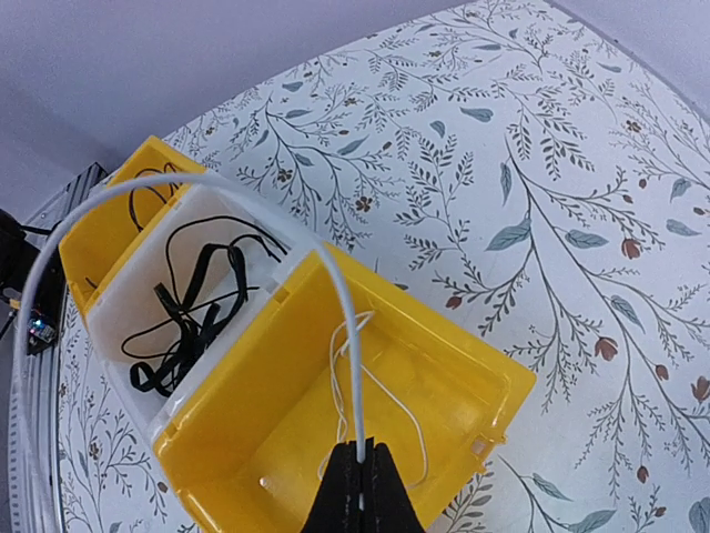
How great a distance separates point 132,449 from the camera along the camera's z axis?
0.248 meters

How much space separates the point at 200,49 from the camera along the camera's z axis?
432 mm

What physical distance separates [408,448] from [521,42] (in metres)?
0.408

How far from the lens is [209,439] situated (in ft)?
0.575

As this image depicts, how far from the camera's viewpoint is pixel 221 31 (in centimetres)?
42.2

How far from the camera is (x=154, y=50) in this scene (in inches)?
16.10

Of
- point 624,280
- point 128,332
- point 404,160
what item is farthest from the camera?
point 404,160

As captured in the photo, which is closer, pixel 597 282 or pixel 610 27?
pixel 597 282

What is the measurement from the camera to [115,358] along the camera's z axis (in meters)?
0.237

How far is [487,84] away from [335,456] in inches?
13.73

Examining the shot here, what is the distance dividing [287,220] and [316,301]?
0.047 m

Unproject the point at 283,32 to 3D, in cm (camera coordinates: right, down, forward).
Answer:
(-10.1, -31.8, 44.9)

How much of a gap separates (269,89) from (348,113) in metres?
0.141

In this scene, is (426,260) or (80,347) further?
(80,347)

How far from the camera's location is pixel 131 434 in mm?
254

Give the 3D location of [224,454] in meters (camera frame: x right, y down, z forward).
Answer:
(-0.077, 0.111, 0.192)

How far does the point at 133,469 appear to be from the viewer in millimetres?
239

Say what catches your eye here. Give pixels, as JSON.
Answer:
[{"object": "cream cable", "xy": [357, 389]}]
